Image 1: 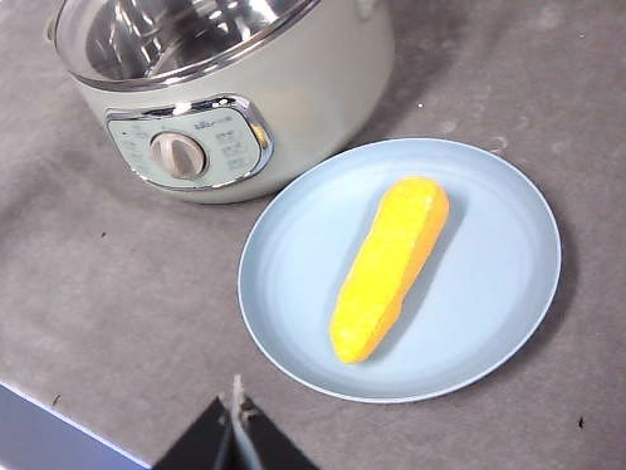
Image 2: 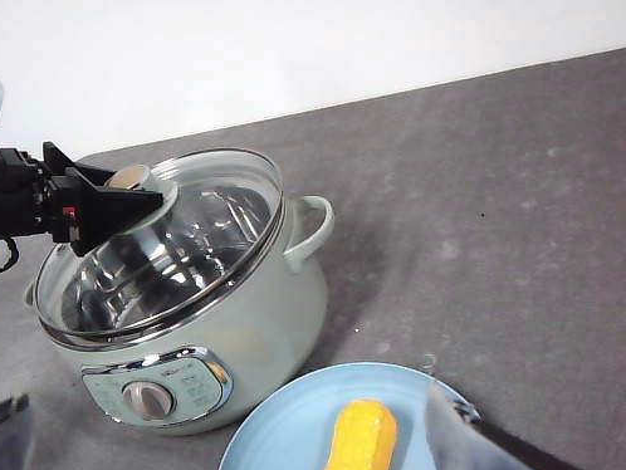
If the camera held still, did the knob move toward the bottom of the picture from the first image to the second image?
yes

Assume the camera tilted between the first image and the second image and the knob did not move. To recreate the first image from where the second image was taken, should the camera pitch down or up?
down

